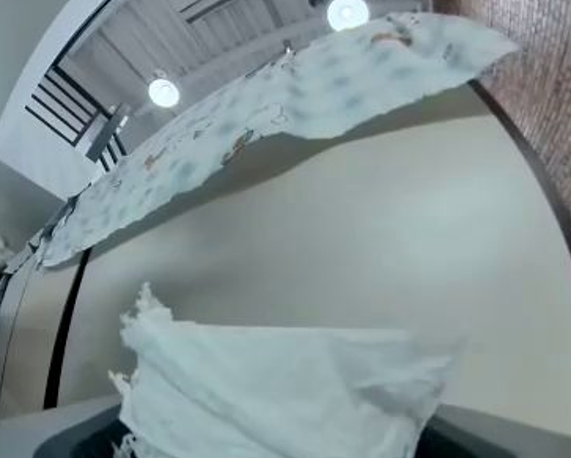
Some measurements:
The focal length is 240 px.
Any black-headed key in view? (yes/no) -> No.
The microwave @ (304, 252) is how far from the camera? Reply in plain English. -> There isn't a microwave in this view.
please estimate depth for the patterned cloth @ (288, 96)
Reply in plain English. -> Looks like 35.3 centimeters.
